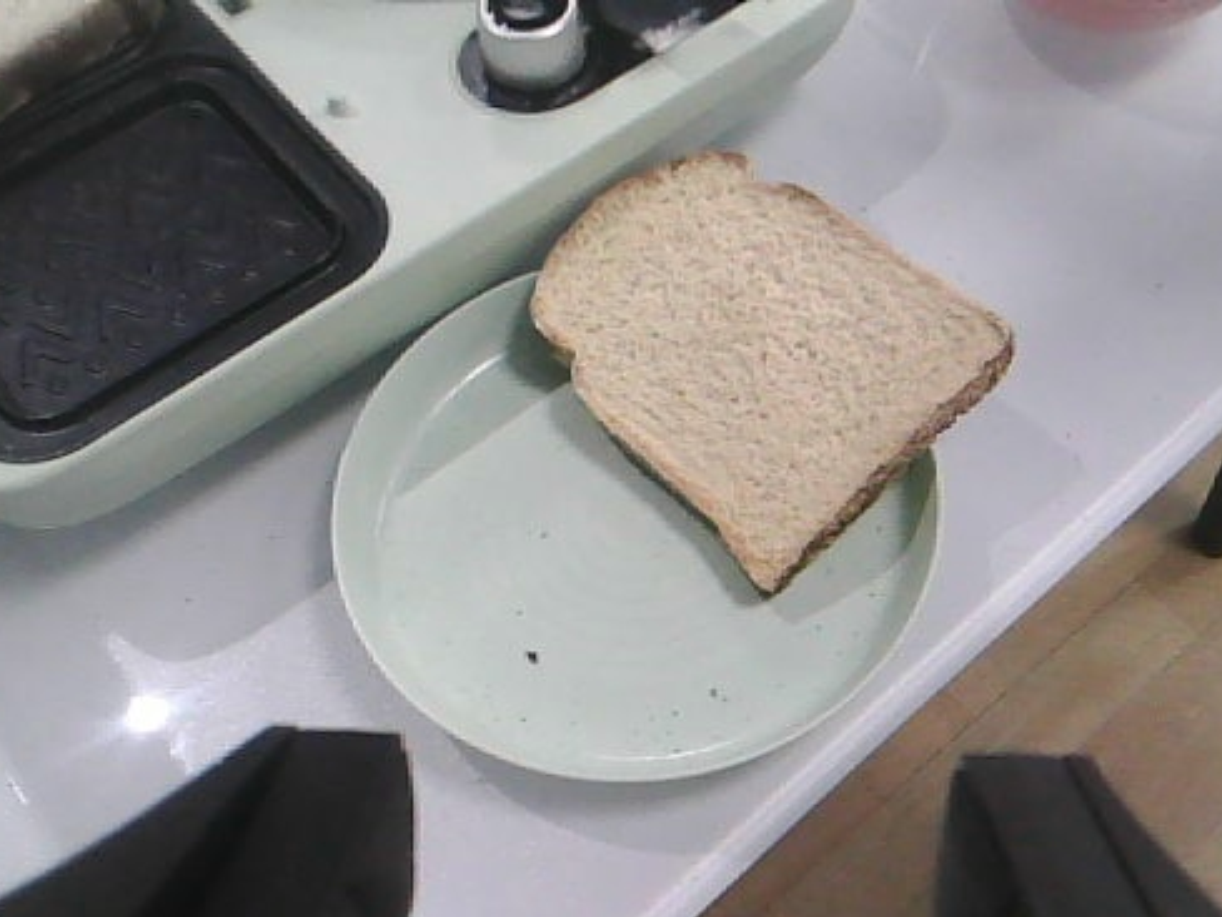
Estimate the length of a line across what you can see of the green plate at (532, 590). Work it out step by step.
True span ≈ 17.5 cm
Edges: (348, 442), (867, 675)
Apparent span = sqrt((867 - 348)^2 + (675 - 442)^2) = 569 px
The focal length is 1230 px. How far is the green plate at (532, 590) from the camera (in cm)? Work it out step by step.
Depth = focal length * true span / apparent span = 1230 * 17.5 / 569 = 37.8 cm
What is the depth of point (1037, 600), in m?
0.383
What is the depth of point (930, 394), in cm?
37.3
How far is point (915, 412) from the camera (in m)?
0.372
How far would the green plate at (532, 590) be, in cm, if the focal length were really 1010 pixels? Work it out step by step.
Depth = focal length * true span / apparent span = 1010 * 17.5 / 569 = 31.1 cm
